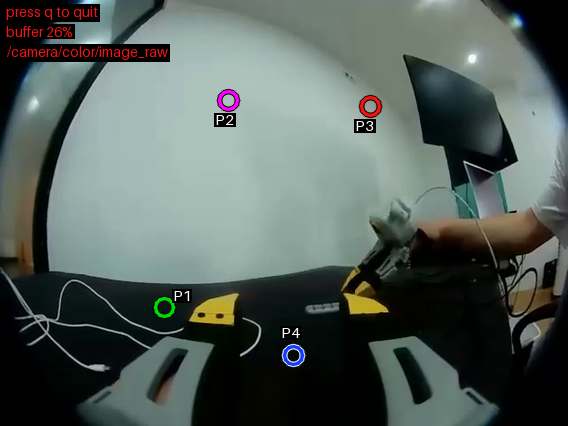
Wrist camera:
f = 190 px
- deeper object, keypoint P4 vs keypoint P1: keypoint P1
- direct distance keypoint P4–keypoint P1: 26.4 cm
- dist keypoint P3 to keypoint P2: 139.1 cm
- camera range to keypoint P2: 66.8 cm
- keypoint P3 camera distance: 143.3 cm
